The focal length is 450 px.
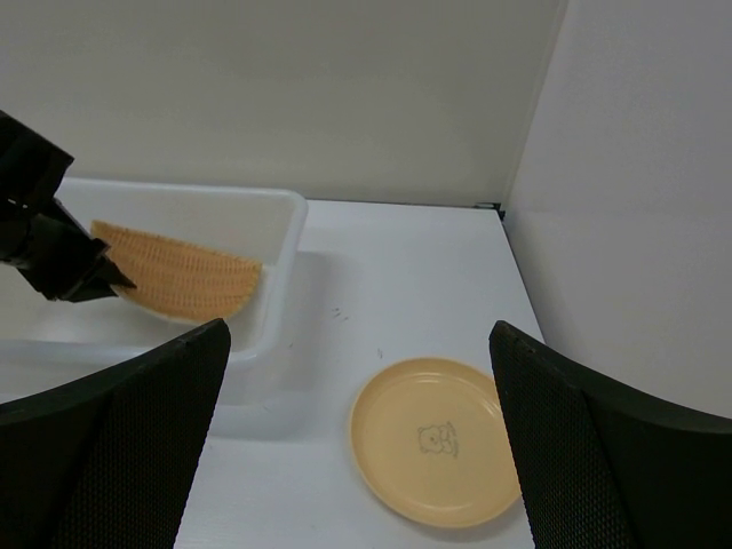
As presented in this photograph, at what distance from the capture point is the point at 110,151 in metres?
0.819

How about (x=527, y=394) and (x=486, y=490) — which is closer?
(x=527, y=394)

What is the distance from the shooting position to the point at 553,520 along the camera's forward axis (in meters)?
0.096

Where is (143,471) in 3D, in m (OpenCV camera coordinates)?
(-0.049, 0.043, 0.094)

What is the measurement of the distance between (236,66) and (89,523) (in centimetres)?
76.4

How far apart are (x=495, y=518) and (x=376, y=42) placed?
66.4 cm

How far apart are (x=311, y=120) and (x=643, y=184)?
530 millimetres

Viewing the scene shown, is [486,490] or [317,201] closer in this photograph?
[486,490]

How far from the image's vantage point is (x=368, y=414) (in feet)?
1.706

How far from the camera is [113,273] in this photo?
1.627ft

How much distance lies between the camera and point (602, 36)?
564 mm

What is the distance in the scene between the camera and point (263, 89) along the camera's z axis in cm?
74.5

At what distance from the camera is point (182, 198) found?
25.34 inches

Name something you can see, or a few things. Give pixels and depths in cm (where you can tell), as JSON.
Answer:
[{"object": "bin", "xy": [280, 229]}, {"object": "tray", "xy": [183, 278], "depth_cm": 59.6}]

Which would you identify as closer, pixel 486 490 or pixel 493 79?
pixel 486 490

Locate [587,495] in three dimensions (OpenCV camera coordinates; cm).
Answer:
(3.8, 4.0, 8.0)

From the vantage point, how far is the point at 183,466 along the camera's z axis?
11.4 centimetres

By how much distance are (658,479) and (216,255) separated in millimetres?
633
